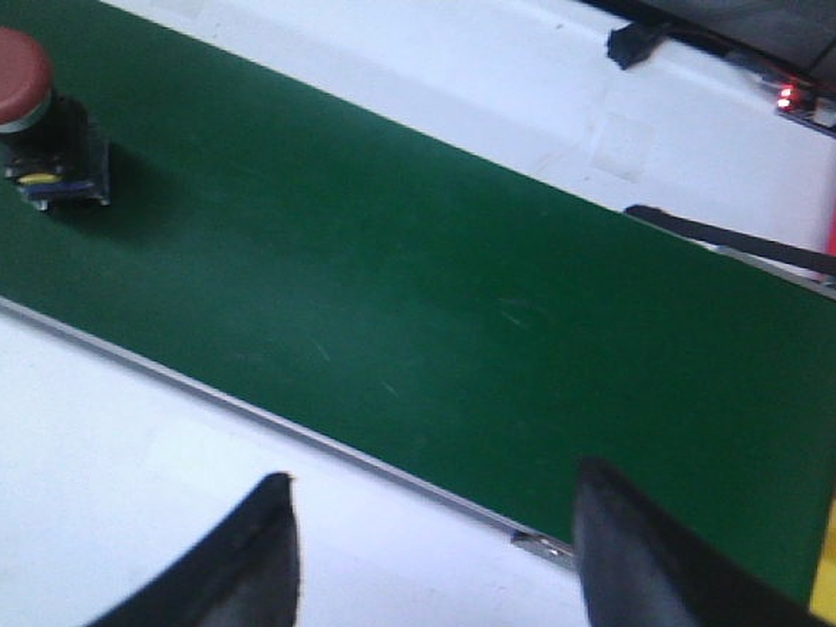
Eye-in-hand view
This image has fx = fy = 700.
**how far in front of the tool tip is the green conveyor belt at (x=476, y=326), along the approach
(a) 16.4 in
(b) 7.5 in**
b

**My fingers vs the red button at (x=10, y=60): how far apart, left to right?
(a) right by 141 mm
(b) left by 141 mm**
b

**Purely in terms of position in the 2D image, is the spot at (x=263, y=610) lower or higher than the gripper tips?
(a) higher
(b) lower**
b

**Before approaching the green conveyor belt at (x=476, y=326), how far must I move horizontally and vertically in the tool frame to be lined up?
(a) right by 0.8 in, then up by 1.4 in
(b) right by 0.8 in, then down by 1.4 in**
b

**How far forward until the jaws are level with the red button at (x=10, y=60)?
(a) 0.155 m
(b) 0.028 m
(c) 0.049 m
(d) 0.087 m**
a

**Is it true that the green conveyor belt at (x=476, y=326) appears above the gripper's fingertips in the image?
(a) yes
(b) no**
a

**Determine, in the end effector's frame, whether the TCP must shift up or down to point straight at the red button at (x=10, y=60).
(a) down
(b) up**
b

